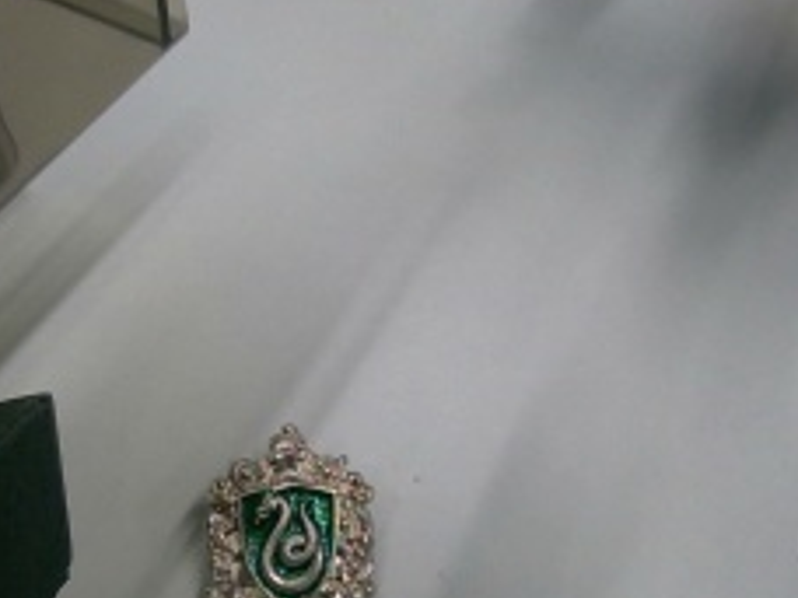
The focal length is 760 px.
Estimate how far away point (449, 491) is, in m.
0.170
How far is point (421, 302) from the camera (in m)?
0.196
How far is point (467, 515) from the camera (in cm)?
16.7
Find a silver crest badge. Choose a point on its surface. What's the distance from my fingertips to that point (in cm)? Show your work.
Where the fingertips would meet: at (432, 421), depth ≈ 11.4 cm
Silver crest badge: at (288, 519), depth ≈ 15.1 cm
Forward = object depth - fingertip depth = 15.1 - 11.4 = 3.7 cm
Right of the fingertips ≈ -2.5 cm
Down from the fingertips ≈ 2.2 cm
Straight-line distance = √(forward² + right² + down²) = √(3.7² + (-2.5)² + 2.2²) = 5.0 cm
